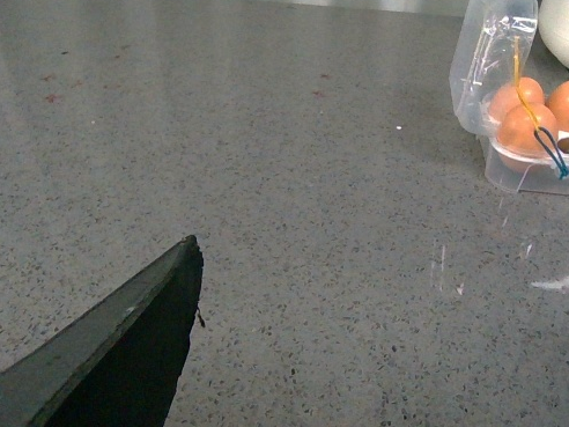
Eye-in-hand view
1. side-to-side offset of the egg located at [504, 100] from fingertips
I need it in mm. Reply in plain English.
The lateral move that lines the hand up with the egg located at [504, 100] is 109 mm to the right.
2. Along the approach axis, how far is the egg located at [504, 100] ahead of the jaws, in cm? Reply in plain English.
Counting only the direction the gripper points, the egg located at [504, 100] is ahead of the jaw tips by 24.5 cm.
